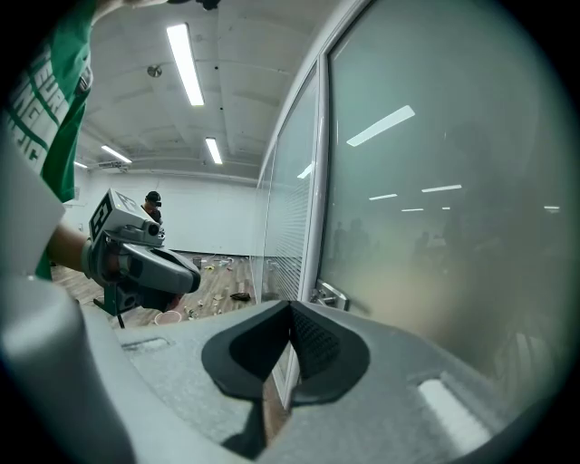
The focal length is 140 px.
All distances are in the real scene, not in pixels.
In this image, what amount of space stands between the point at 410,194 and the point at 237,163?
4942 mm

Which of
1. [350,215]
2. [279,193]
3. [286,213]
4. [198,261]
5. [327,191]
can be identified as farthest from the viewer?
[198,261]

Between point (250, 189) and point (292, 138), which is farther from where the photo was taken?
point (250, 189)

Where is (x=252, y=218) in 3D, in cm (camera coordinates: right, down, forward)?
(-136.6, -45.8, 460.7)

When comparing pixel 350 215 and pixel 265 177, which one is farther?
pixel 265 177

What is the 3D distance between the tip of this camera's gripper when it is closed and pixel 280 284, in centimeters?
80.6

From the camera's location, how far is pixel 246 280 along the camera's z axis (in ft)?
9.341

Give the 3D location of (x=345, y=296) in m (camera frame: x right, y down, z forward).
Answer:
(0.152, 0.184, 0.355)

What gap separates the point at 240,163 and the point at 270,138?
237.9cm

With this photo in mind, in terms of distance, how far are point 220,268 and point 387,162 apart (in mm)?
3799

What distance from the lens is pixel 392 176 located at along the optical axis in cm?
24.7

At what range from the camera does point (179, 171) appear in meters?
3.458

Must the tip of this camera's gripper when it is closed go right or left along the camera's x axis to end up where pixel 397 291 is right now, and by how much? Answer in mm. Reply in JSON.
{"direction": "right", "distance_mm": 213}

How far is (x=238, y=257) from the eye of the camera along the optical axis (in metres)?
4.452

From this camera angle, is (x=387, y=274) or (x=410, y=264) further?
(x=387, y=274)

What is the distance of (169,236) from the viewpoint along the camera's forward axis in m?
3.590

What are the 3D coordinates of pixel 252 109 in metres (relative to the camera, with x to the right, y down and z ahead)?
(-0.811, -2.518, 2.193)

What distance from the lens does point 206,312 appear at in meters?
1.508

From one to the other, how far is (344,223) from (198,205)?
4804 millimetres

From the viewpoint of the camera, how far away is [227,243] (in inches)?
170.63

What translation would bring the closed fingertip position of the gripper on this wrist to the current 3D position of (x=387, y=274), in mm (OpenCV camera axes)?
(206, 35, 140)

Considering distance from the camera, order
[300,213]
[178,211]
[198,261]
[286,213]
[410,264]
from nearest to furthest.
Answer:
[410,264] → [300,213] → [286,213] → [198,261] → [178,211]

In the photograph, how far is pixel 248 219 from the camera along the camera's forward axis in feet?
14.955

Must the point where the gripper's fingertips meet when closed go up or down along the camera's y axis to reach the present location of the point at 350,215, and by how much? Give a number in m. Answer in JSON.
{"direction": "up", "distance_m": 0.102}

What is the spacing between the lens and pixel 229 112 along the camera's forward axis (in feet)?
7.396

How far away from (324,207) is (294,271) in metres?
0.342

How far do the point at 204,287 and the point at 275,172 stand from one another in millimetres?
2297
